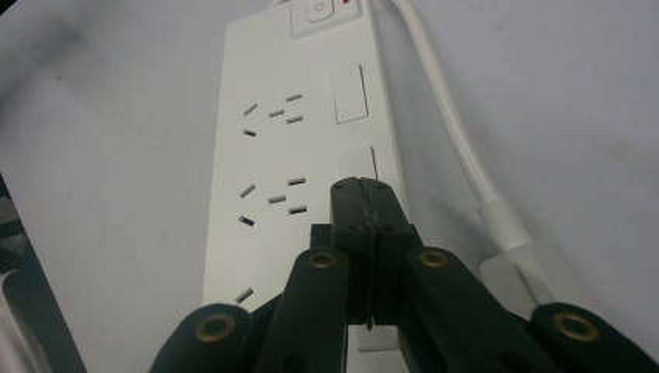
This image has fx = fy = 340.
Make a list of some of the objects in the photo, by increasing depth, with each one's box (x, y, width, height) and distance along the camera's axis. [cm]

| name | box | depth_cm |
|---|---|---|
| white power plug | [480, 241, 117, 78] | 9.1 |
| white power strip | [204, 0, 203, 311] | 15.4 |

